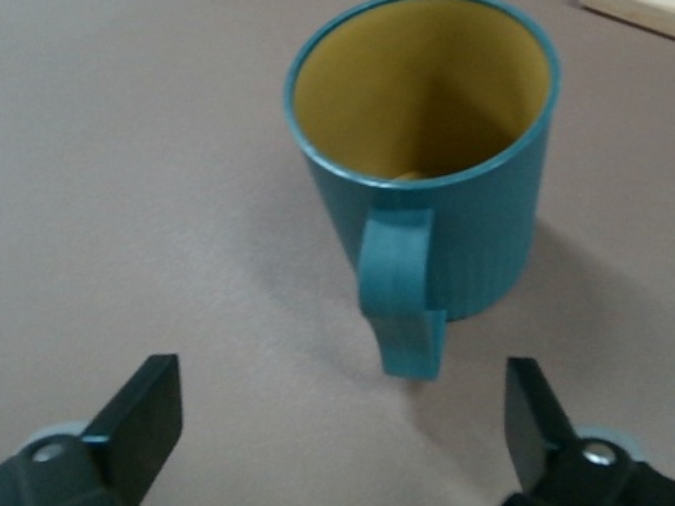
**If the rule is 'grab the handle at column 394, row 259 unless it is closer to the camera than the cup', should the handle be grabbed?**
No

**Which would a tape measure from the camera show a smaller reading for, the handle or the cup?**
The handle

